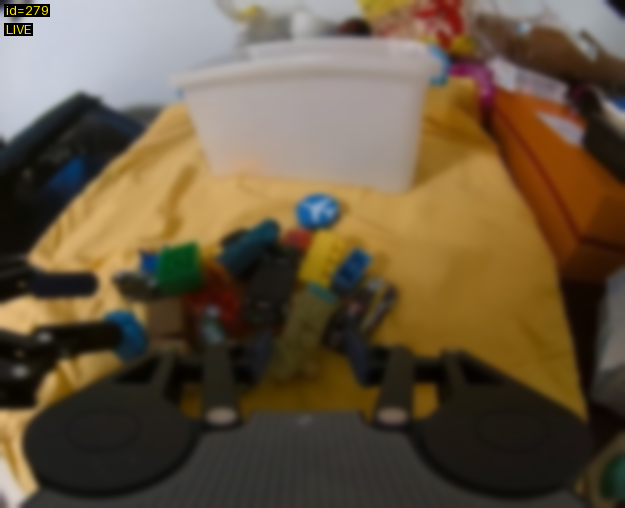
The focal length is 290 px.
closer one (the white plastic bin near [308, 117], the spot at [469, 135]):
white plastic bin near [308, 117]
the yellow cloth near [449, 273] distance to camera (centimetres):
20
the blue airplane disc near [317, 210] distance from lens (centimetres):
26
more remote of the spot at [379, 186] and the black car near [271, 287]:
spot at [379, 186]
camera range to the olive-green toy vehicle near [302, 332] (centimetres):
17
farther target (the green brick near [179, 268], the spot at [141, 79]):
spot at [141, 79]
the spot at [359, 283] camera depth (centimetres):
20
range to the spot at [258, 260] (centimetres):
20
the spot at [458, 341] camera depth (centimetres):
17
